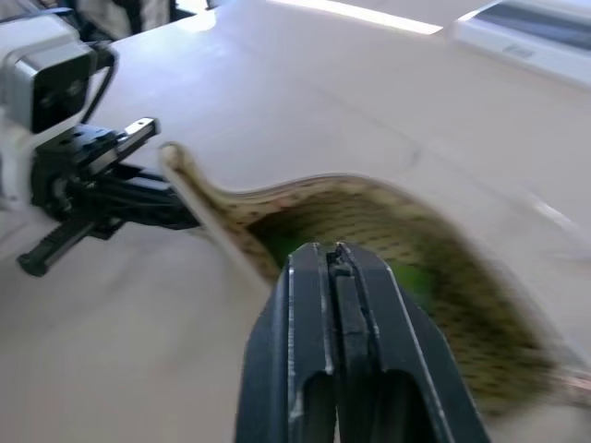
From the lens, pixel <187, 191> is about 17.1 cm away.
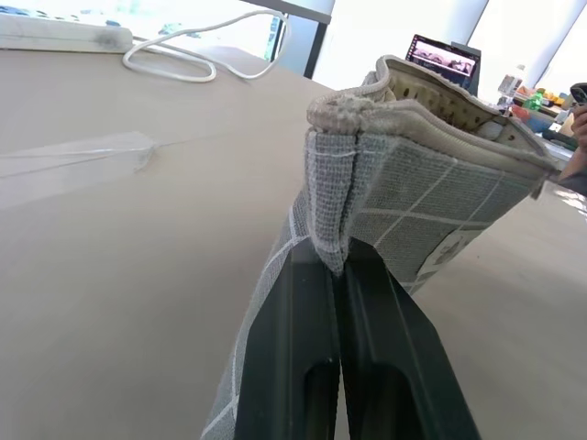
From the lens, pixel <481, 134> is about 16.8 cm away.
